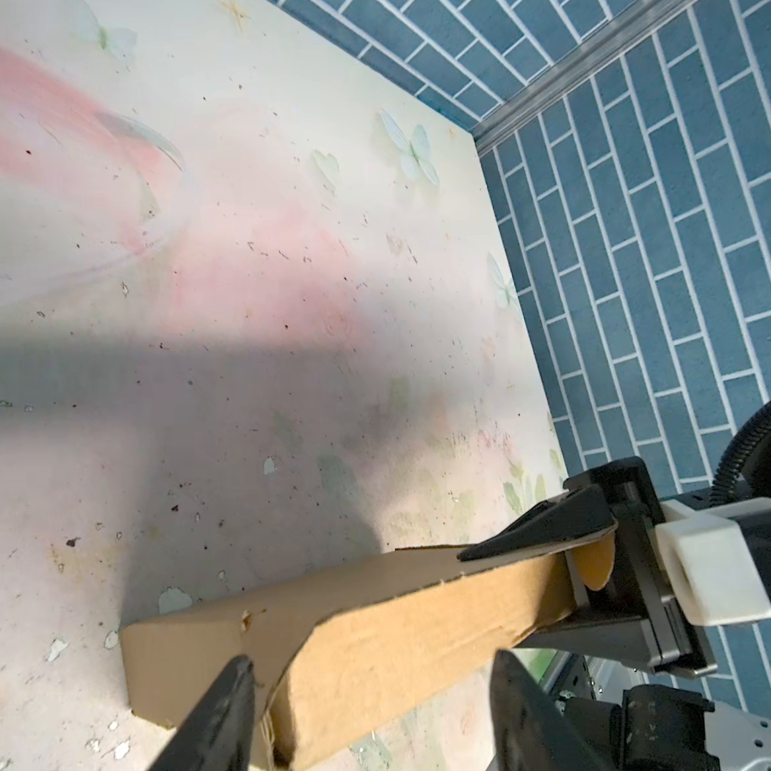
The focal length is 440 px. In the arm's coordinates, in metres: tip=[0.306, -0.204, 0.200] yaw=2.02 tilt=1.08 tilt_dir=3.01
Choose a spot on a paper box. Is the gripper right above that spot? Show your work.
Paper box: pixel (357, 637)
Spot straight below the gripper: (83, 633)
Error right in the image: about 0.026 m
Error up in the image: about 0.004 m
Image right, in the arm's axes = (cos(yaw), sin(yaw)) = (cos(2.02), sin(2.02)) = (-0.434, 0.901)
Image up, in the arm's axes = (-sin(yaw), cos(yaw)) = (-0.901, -0.434)
Move = error right * image right + error up * image up = 0.026 * (-0.434, 0.901) + 0.004 * (-0.901, -0.434) = (-0.015, 0.022) m
New position = tip + move = (0.306, -0.204) + (-0.015, 0.022) = (0.291, -0.182) m
Distance to move = sqrt((-0.015)^2 + 0.022^2) = 0.027 m
Lined up (within 0.02 m)? 0.027 >= 0.02, so no
